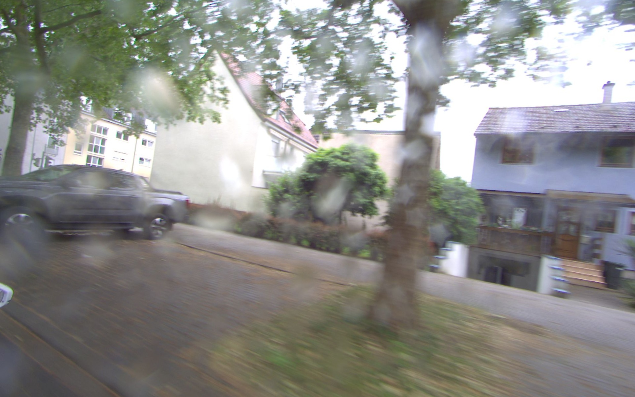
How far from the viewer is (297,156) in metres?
27.2

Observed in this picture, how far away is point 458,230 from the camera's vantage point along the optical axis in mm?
13518

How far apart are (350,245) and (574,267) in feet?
27.6

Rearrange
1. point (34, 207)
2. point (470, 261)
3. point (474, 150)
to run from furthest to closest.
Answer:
point (470, 261) → point (474, 150) → point (34, 207)

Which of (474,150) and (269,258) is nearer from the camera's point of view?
(269,258)

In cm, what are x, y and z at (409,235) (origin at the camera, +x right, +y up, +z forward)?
(107, -32, 385)

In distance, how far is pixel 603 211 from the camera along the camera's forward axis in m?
13.1

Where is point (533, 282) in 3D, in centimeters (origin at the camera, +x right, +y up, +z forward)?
(1066, -356, 1623)

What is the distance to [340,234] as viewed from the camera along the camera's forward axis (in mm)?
11575

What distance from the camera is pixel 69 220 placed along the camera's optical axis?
7.52 meters

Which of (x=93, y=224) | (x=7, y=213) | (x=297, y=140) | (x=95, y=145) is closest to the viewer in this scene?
(x=7, y=213)

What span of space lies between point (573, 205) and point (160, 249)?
1560cm

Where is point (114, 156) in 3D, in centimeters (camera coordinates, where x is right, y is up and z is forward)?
(-2845, 684, 4541)

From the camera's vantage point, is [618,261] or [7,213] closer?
[7,213]

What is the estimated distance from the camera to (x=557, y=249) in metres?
11.9

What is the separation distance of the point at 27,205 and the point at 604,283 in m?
18.0

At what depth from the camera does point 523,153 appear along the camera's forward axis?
14.9 meters

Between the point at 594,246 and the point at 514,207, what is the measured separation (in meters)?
3.71

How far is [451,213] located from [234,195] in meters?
14.6

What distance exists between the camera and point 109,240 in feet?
28.6

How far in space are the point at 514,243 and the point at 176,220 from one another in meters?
13.5

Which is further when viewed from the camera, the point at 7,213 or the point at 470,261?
the point at 470,261

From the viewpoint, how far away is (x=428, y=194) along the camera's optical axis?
3.92m
